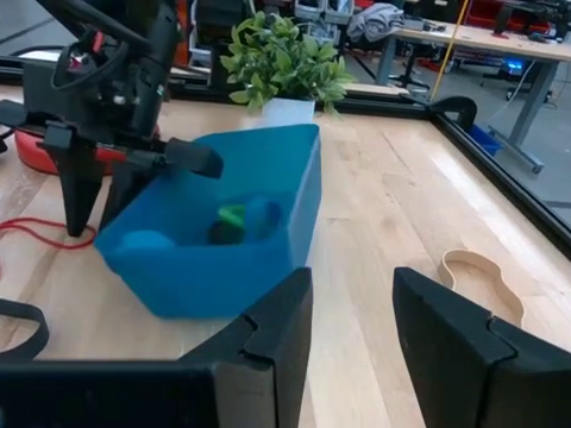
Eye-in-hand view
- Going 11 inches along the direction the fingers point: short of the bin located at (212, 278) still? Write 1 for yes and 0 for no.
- 0
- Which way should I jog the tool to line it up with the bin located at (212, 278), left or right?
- Left
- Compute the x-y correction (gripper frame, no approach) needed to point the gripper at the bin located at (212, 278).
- 3.0 inches to the left, 2.7 inches down
